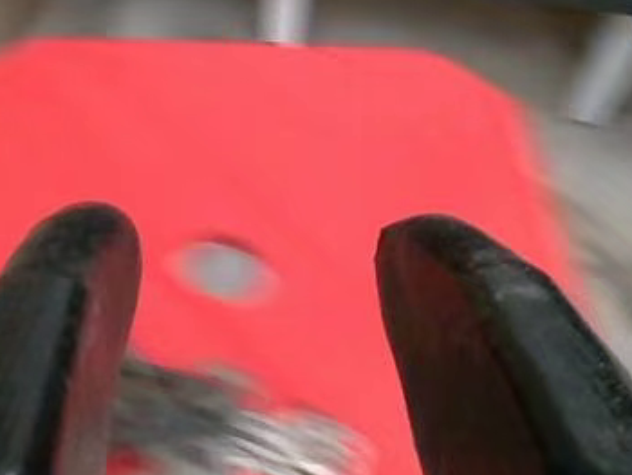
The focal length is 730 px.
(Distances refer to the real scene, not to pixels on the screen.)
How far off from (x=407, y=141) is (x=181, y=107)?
0.100 m

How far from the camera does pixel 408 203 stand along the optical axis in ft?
0.989

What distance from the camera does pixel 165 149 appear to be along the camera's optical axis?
30.4 centimetres

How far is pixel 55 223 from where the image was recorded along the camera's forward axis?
0.082m

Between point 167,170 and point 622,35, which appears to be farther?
point 622,35

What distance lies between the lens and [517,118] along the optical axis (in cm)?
34.5

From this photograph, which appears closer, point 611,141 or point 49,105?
point 49,105

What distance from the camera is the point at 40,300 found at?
65 mm

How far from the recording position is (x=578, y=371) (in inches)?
2.53

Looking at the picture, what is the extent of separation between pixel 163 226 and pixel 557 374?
0.754 ft

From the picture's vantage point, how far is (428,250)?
86 millimetres

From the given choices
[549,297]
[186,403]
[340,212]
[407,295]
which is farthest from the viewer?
[340,212]

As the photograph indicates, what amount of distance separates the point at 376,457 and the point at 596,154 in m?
0.816

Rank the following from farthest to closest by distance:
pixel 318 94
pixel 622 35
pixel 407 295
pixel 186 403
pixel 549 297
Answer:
1. pixel 622 35
2. pixel 318 94
3. pixel 186 403
4. pixel 407 295
5. pixel 549 297

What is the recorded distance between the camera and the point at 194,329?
0.825 feet

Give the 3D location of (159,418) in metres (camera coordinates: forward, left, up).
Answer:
(0.223, 0.049, -0.056)

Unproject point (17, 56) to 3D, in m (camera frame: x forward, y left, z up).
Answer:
(0.332, 0.142, 0.086)

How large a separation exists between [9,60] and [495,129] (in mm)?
225

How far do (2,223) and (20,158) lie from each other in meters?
0.036

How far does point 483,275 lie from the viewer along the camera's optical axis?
0.076 m

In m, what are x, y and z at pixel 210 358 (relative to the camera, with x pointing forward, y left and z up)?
(0.244, 0.036, -0.041)

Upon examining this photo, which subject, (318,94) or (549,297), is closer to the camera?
(549,297)

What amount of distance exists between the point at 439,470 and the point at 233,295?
0.614 ft
